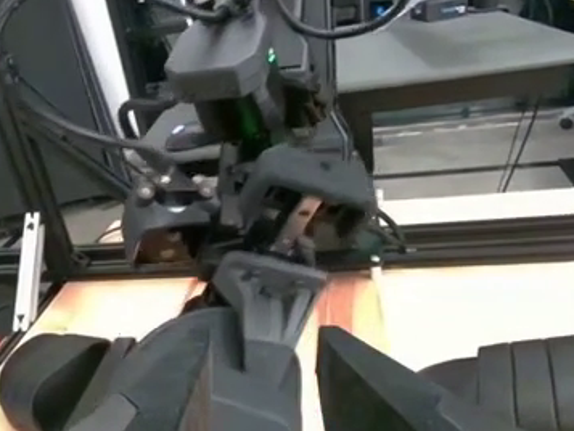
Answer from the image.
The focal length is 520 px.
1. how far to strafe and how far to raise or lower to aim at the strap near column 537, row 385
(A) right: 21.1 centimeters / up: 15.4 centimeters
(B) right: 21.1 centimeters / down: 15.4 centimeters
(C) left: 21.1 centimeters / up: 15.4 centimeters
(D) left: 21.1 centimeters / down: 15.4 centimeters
(B)
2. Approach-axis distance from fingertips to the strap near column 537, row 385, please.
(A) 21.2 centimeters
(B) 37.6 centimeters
(A)
